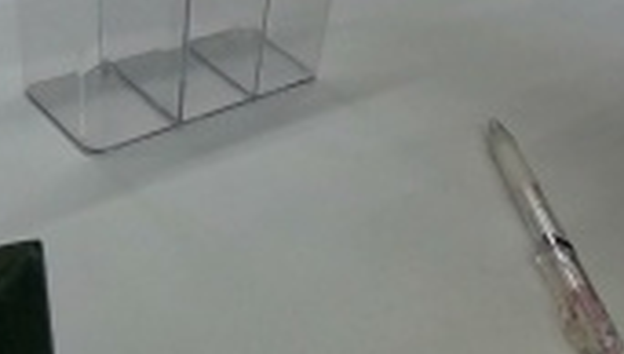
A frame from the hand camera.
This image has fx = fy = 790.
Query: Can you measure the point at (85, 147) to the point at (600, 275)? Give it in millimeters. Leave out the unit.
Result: 208
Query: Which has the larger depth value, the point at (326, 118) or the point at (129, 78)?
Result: point at (326, 118)
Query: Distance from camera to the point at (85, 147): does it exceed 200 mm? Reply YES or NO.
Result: YES
